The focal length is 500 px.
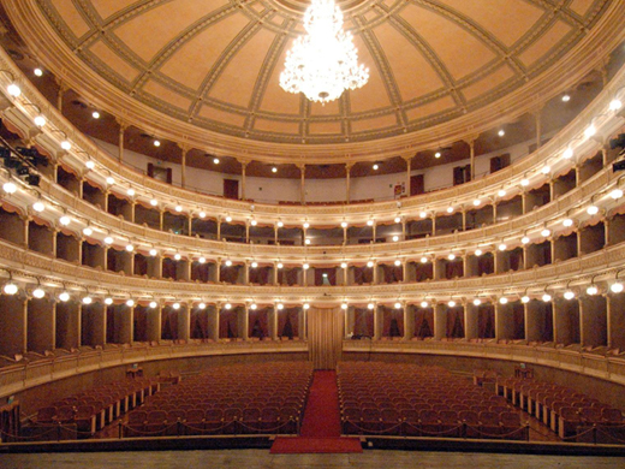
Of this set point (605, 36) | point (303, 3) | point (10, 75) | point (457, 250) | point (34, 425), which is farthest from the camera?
point (457, 250)

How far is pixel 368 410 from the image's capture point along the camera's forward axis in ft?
42.4

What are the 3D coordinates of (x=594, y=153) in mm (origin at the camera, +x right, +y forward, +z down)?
(11453, 20184, -3296)

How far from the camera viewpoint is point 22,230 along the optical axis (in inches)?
734

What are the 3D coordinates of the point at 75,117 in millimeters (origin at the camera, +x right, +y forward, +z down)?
(-13084, 27882, -6463)

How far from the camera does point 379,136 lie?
34.5 m

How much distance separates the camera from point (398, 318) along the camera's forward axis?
34436 millimetres

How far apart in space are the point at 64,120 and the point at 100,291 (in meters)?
7.76

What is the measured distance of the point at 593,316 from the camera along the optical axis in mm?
20293

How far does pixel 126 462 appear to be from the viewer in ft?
29.0

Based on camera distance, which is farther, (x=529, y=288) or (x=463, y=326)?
(x=463, y=326)

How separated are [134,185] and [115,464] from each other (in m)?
21.2

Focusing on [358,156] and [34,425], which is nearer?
[34,425]

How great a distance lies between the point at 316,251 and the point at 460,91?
13.9 m

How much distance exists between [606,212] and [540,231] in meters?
5.04

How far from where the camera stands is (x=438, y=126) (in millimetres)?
31900

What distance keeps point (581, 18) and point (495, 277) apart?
13.1m

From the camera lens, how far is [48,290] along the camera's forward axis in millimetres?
19330

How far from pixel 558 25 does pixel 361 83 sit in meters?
11.4

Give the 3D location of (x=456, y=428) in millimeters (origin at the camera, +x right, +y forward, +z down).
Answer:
(3420, 11881, 4620)

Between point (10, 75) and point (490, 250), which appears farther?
point (490, 250)

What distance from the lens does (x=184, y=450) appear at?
9.78m

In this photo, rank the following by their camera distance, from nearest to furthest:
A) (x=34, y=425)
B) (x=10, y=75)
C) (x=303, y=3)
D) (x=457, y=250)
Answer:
(x=34, y=425)
(x=10, y=75)
(x=303, y=3)
(x=457, y=250)
